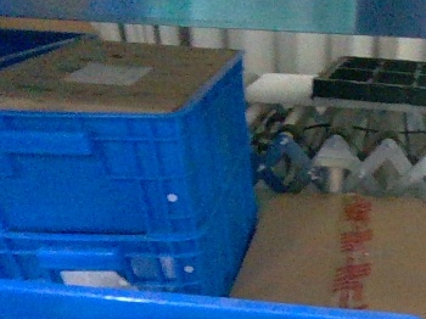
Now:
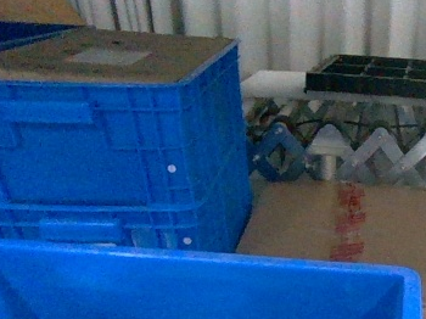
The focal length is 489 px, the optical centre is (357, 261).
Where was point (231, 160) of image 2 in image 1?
[235, 178]
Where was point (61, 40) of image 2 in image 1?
[61, 54]
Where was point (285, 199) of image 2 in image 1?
[290, 212]
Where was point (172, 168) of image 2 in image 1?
[172, 197]
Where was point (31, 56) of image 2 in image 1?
[28, 76]
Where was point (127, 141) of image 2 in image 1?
[126, 171]
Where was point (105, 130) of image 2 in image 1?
[103, 160]
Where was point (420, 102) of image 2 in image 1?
out of view
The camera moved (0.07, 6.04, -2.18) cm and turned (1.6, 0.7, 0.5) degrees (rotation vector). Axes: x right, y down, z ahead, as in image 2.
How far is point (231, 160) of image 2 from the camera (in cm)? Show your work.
In image 1: (235, 178)
Lens distortion: small
With the camera's turn undone = (235, 178) rotated by (-1.6, -0.7, -0.5) degrees = (229, 193)
Parallax in y = 193 − 160 = 33 px
Pixels from centre = 193 − 261 = -68 px
Depth = (focal length × move down − pixels from centre × move ahead) ÷ parallax = (489 × 6.04 − (-68) × (-2.18)) ÷ 33 = (2953.56 − 148.24) ÷ 33 = 2805.32 ÷ 33 = 85.0 cm
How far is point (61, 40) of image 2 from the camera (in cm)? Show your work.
In image 1: (61, 54)
Lens distortion: small
With the camera's turn undone = (61, 54) rotated by (-1.6, -0.7, -0.5) degrees = (54, 71)
Parallax in y = 71 − 40 = 31 px
Pixels from centre = 71 − 261 = -190 px
Depth = (focal length × move down − pixels from centre × move ahead) ÷ parallax = (489 × 6.04 − (-190) × (-2.18)) ÷ 31 = (2953.56 − 414.2) ÷ 31 = 2539.36 ÷ 31 = 81.9 cm
